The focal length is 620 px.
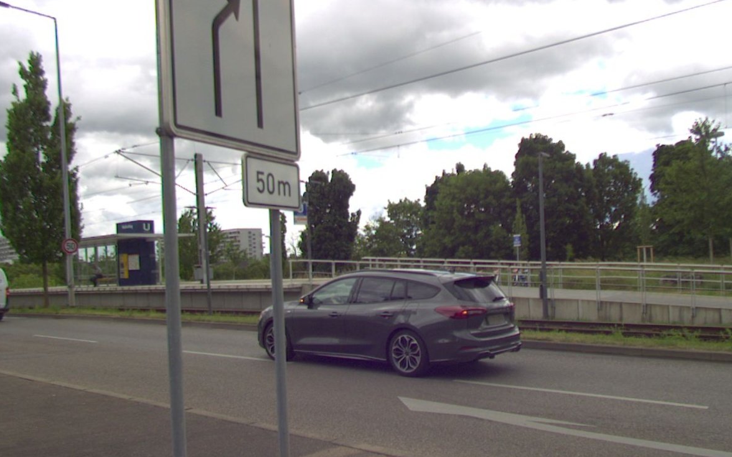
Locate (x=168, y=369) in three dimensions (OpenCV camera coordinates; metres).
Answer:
(-3.08, 2.16, 9.72)

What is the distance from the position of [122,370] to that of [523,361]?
617 cm

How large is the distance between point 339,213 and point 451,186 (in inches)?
580

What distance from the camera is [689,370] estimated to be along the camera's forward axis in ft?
27.2

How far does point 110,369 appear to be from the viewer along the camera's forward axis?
32.2 feet

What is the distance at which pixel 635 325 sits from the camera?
14.9 m

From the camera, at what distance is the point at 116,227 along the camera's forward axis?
36.3 metres

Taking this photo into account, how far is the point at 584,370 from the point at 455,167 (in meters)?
43.4

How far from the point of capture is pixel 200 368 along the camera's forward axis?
32.1 feet

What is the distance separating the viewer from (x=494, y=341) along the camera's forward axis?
754 cm

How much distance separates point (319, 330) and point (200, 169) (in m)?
23.8

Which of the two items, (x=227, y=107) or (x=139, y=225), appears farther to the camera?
(x=139, y=225)

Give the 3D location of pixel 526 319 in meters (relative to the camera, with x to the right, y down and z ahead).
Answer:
(2.00, 1.10, 7.60)

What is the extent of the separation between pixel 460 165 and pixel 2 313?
37.0 metres

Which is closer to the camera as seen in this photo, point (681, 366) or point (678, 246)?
point (681, 366)

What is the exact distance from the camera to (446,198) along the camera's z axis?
151 ft

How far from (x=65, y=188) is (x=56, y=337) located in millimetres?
10596

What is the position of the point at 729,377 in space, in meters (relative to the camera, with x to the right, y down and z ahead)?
(4.61, 1.84, 7.64)

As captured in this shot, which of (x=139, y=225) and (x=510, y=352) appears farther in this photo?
(x=139, y=225)

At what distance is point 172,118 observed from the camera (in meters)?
3.30

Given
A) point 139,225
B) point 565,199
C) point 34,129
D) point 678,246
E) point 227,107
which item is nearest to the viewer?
point 227,107

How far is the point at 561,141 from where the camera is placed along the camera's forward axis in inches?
1795

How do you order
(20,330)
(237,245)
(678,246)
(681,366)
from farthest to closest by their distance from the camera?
(237,245) > (678,246) > (20,330) > (681,366)
